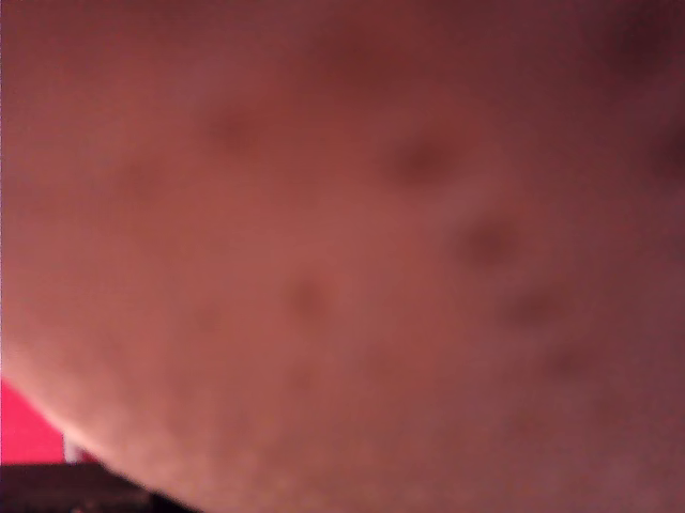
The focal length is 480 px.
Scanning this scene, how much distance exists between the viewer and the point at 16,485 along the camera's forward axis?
0.182 ft

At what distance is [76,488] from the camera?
5.5 centimetres
